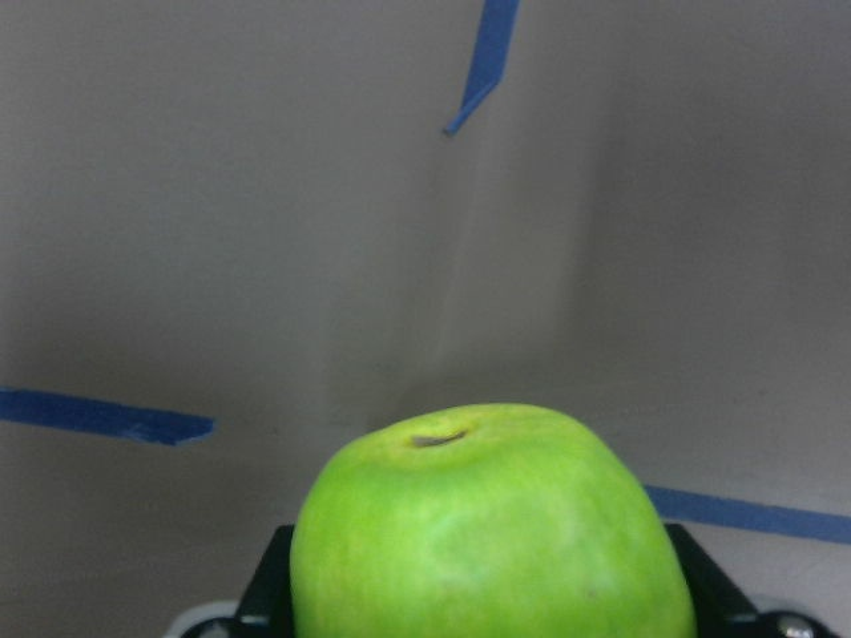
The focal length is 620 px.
vertical offset, wrist-cam image, gripper line to the green apple @ (471, 521)
[mm]
up by 19 millimeters
How far should you strafe to line up with the green apple @ (471, 521) in mm?
left by 4 millimeters
